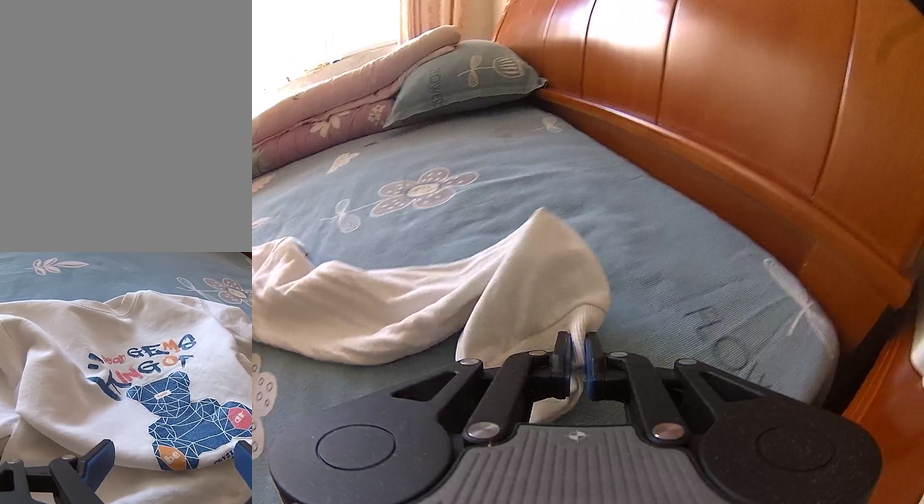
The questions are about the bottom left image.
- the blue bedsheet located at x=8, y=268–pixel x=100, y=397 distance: 15 inches
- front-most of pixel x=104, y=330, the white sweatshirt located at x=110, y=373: the white sweatshirt located at x=110, y=373
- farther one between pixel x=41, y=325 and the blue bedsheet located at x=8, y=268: the blue bedsheet located at x=8, y=268
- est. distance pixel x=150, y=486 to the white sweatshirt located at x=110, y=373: 5 inches
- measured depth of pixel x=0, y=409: 8 inches
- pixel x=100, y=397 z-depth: 9 inches
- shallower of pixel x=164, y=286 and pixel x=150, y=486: pixel x=150, y=486
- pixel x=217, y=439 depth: 8 inches
